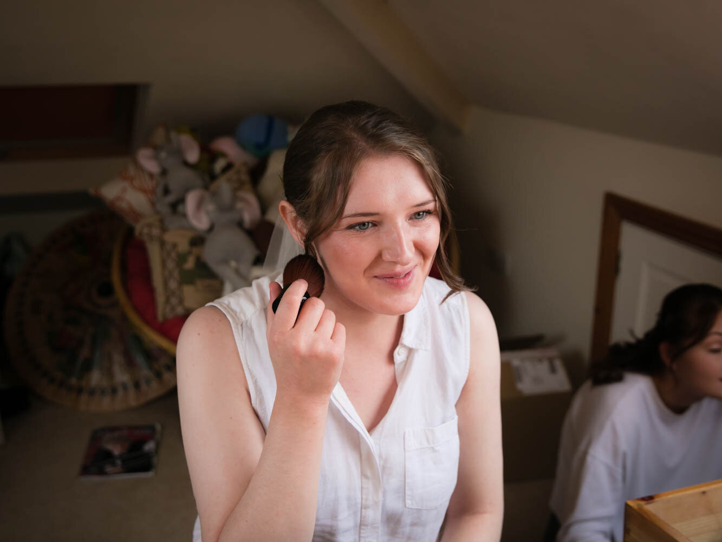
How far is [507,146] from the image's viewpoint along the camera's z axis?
3.07 metres

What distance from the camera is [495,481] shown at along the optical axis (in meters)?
1.34

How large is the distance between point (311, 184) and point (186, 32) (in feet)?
5.95

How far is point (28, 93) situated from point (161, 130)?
31.1 inches

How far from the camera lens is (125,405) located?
3.06m

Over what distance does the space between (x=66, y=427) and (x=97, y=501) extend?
1.89 feet

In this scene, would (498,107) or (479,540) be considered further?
(498,107)

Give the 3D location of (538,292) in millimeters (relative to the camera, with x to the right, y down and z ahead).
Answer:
(808, 98, 3041)

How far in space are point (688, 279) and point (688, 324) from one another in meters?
0.49

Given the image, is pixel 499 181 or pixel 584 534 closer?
pixel 584 534

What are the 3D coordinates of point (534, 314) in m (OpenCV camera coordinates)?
(0.80, 0.20, 3.08)

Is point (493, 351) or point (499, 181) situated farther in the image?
point (499, 181)

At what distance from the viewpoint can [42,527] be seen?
7.73ft

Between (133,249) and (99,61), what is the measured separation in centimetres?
81

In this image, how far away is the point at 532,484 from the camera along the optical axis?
2595 millimetres

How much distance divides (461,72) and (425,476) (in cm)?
201

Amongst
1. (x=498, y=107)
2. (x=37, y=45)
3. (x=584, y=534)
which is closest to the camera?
(x=584, y=534)

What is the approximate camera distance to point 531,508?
8.07 feet

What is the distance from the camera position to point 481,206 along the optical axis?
11.0ft

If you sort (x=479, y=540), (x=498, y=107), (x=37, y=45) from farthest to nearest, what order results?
1. (x=498, y=107)
2. (x=37, y=45)
3. (x=479, y=540)

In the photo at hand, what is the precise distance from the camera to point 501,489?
4.40 feet

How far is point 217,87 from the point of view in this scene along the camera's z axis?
3.10m

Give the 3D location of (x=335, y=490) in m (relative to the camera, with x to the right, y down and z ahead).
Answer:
(-0.05, 0.40, 1.23)
